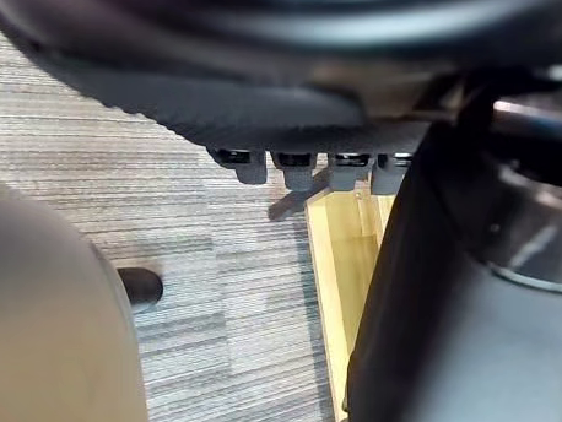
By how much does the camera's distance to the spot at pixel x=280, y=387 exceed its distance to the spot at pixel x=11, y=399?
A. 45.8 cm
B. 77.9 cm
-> A.
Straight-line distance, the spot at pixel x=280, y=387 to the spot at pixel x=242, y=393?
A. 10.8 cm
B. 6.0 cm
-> B.
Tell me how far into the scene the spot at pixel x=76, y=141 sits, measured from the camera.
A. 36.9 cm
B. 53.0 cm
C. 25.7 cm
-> B.
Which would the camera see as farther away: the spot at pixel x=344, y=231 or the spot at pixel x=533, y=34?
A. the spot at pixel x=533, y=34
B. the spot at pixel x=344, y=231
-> B.
